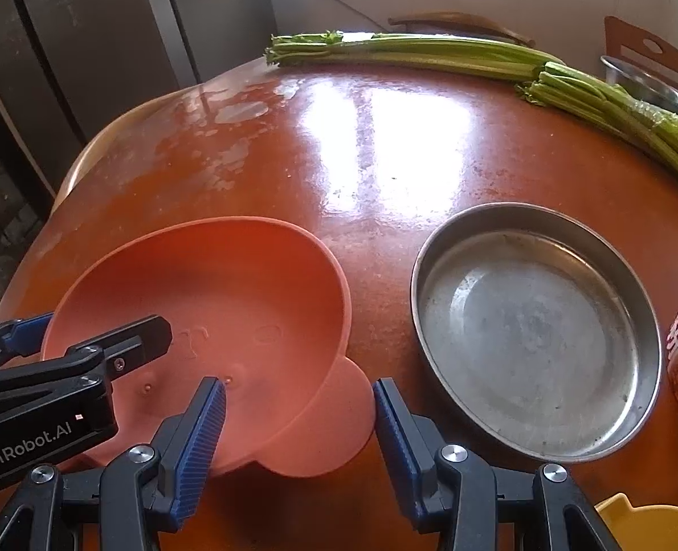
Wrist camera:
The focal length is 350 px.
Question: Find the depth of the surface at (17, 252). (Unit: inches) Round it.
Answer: 43

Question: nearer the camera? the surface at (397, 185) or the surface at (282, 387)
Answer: surface at (282, 387)

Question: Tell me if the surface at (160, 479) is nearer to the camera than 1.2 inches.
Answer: nope

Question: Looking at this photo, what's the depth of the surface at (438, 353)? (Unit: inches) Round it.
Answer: 6

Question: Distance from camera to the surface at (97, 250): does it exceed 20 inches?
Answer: nope

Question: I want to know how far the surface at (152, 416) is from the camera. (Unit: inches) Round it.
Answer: 5

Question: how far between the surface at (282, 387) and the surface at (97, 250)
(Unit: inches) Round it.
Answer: 8

